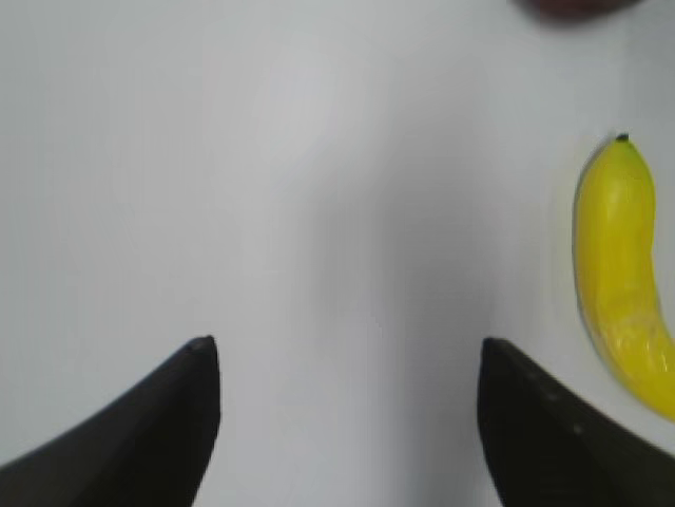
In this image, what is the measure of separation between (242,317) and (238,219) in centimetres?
6.0

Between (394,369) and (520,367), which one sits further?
(394,369)

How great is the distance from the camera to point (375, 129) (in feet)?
0.91

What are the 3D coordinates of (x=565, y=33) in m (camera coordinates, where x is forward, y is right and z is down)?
(0.264, 0.114, -0.104)

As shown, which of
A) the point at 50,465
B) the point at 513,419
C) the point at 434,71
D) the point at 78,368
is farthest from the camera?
the point at 78,368

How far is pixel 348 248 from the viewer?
0.968 feet

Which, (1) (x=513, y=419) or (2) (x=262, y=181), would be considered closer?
(1) (x=513, y=419)

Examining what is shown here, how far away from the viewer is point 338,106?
0.905ft

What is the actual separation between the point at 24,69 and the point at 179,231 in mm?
117

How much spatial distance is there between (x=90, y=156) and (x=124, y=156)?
0.064 feet

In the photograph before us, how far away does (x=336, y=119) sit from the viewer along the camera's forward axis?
0.28 meters

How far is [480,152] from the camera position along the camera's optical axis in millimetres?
280

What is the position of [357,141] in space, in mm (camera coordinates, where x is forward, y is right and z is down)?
(280, 9, -53)

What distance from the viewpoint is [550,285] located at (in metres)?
0.29

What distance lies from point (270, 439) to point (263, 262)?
0.377 ft

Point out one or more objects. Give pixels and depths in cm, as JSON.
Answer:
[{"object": "banana", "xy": [622, 275], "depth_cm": 25.9}]

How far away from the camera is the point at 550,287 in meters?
0.29

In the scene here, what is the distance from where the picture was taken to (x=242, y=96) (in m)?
0.28
